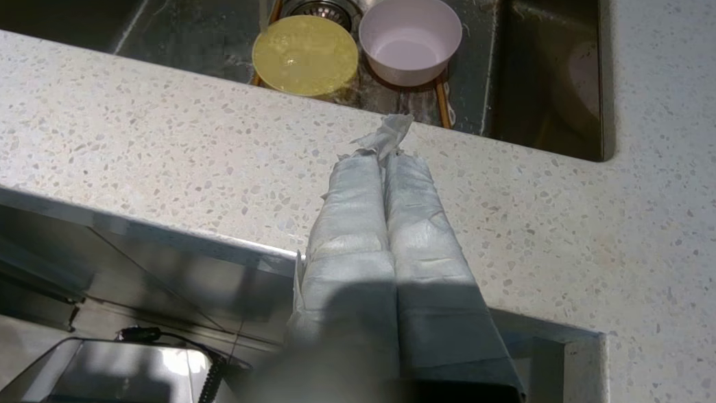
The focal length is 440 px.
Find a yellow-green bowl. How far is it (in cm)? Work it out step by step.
Pixel: (303, 55)
Edge pixels: (253, 48), (358, 62)
Apparent size = sqrt((358 - 253)^2 + (62 - 48)^2) = 106 px
Physical size: about 12.2 cm
Distance = focal length * physical size / apparent size = 440 * 12.2 / 106 = 50.6 cm
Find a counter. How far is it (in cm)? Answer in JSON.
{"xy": [101, 123], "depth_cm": 25.5}
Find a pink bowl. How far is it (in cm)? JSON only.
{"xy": [409, 38], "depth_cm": 55.0}
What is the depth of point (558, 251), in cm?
23.6
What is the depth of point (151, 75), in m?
0.273
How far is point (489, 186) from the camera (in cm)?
25.1
